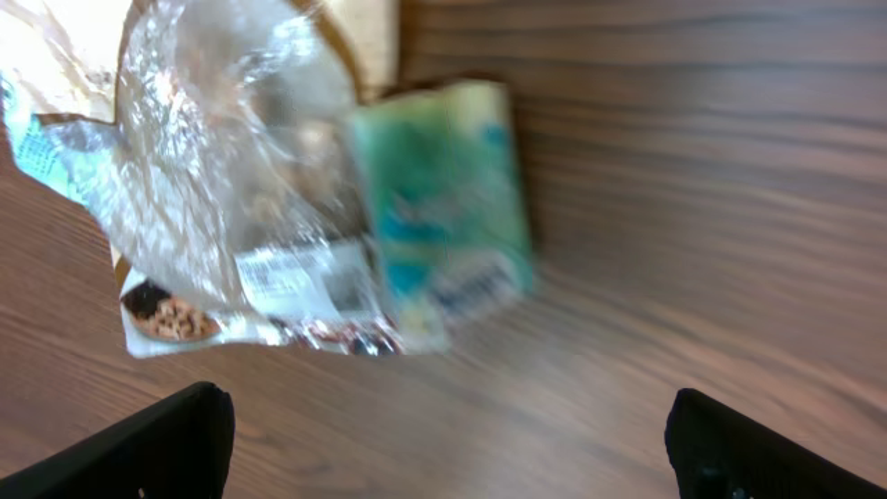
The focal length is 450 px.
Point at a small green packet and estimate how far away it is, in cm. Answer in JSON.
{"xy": [433, 139], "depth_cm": 13.8}
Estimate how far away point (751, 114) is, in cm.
14.0
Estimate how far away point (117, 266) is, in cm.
19.4
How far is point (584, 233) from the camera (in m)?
0.169
